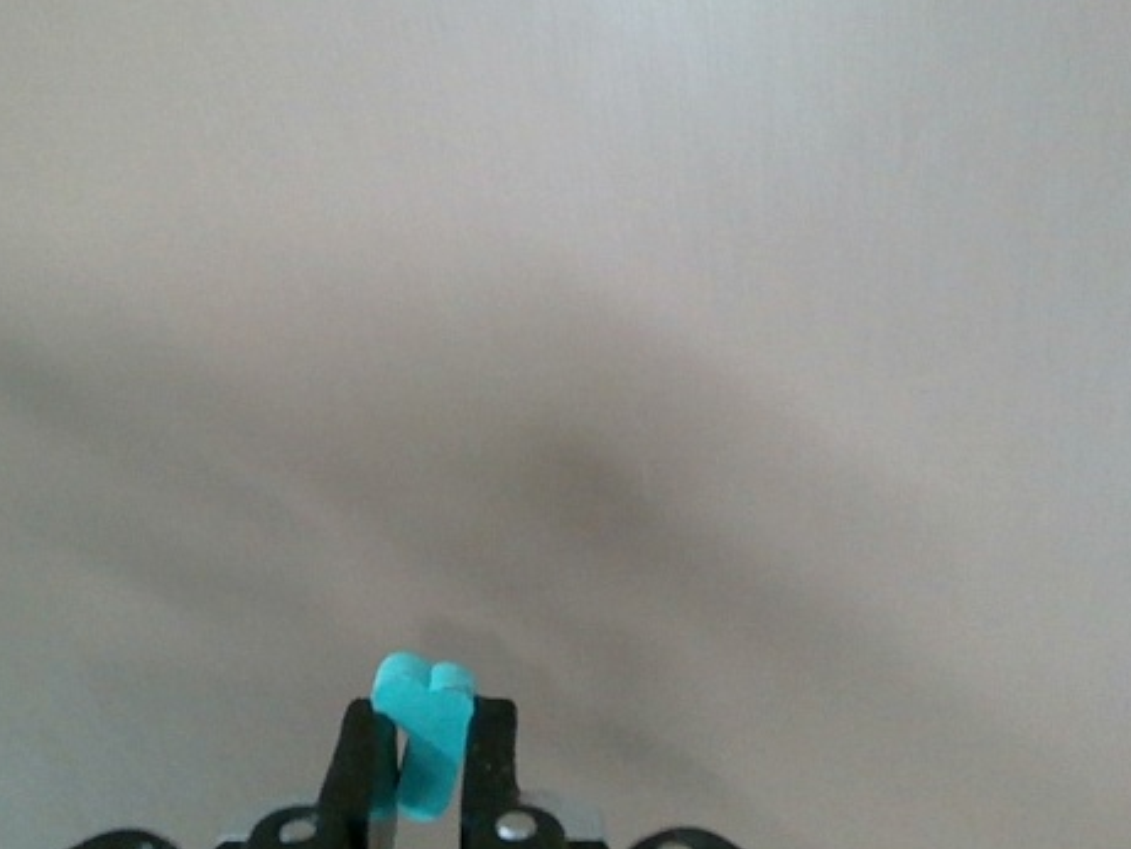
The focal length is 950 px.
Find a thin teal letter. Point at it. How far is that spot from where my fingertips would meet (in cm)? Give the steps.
Where the fingertips would meet: at (428, 755), depth ≈ 16.4 cm
Thin teal letter: at (420, 715), depth ≈ 14.4 cm
Ahead = object depth - fingertip depth = 14.4 - 16.4 = -2.0 cm
Right of the fingertips ≈ 0.0 cm
Down from the fingertips ≈ -1.4 cm
Distance = sqrt(ahead^2 + right^2 + down^2) = sqrt((-2.0)^2 + 0.0^2 + (-1.4)^2) = 2.4 cm
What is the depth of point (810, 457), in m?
0.186
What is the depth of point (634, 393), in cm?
18.6
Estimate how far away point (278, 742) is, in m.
0.208
